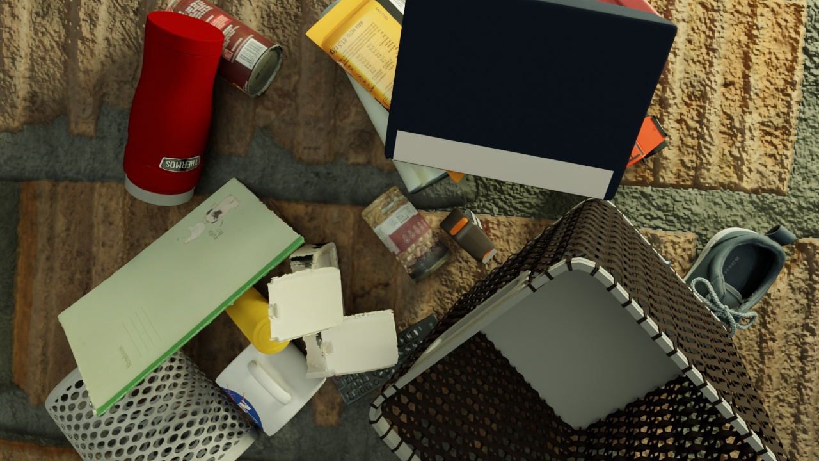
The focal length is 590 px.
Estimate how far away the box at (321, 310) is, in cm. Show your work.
Edges: (332, 242), (332, 376)
Physical size ~ 14.3 cm
Size in the image = 376 - 242 = 134 px
Distance from the camera = focal length * physical size / size in the image = 590 * 14.3 / 134 = 63.0 cm
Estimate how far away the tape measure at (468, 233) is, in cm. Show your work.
Edges: (449, 213), (493, 256)
Physical size ~ 7.1 cm
Size in the image = sqrt((493 - 449)**2 + (256 - 213)**2) = 62 px
Distance from the camera = focal length * physical size / size in the image = 590 * 7.1 / 62 = 67.6 cm
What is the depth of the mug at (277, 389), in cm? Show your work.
Edges: (242, 409), (301, 351)
Physical size ~ 9.5 cm
Size in the image = sqrt((301 - 242)**2 + (409 - 351)**2) = 83 px
Distance from the camera = focal length * physical size / size in the image = 590 * 9.5 / 83 = 67.5 cm
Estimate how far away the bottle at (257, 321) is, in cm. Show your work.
Edges: (238, 297), (282, 350)
Physical size ~ 7.7 cm
Size in the image = sqrt((282 - 238)**2 + (350 - 297)**2) = 69 px
Distance from the camera = focal length * physical size / size in the image = 590 * 7.7 / 69 = 65.8 cm
